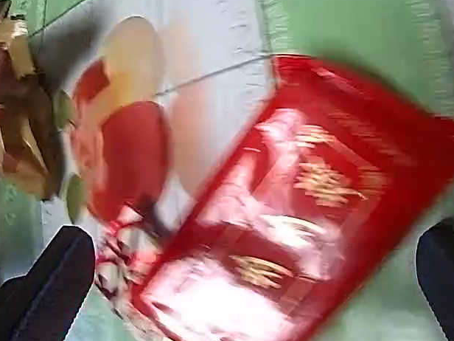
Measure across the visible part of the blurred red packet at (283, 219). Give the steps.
Real size ≈ 5.4 cm
Edges: (219, 164), (362, 287)
Size in the image = √((362 - 219)² + (287 - 164)²) = 189 px
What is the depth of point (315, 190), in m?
0.117
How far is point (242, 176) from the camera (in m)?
0.128
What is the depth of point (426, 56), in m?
0.124
